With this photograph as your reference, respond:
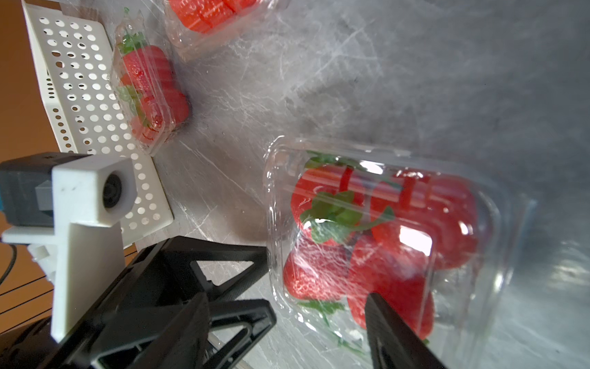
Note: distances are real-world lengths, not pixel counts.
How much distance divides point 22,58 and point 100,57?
1.252ft

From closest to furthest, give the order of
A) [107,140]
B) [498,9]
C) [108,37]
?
[498,9], [107,140], [108,37]

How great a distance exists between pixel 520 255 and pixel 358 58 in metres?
0.10

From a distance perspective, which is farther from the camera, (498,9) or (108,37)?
(108,37)

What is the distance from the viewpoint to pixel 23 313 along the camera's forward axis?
495 mm

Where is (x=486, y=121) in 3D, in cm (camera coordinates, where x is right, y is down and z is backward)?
(7.4, -2.3, -9.0)

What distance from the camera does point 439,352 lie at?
0.426 ft

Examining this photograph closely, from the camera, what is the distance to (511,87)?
84mm

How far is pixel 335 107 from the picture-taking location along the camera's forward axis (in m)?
0.13

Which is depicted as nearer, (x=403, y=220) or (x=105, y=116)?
(x=403, y=220)

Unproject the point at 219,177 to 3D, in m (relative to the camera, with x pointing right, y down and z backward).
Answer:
(-0.077, -0.007, -0.232)

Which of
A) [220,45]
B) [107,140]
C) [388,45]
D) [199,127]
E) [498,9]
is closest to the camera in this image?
[498,9]

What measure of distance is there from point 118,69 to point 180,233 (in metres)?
0.22

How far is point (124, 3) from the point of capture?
270mm

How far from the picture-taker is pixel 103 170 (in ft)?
0.40

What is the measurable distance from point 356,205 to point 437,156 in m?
0.04

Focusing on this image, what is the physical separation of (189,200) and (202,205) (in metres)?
0.03

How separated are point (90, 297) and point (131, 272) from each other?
25mm

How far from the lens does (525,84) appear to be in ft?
0.27

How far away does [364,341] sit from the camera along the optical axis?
0.12m

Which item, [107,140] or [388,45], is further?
[107,140]

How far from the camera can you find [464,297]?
0.11 m

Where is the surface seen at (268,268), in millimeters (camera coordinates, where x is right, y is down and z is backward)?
(-22, 65, -196)
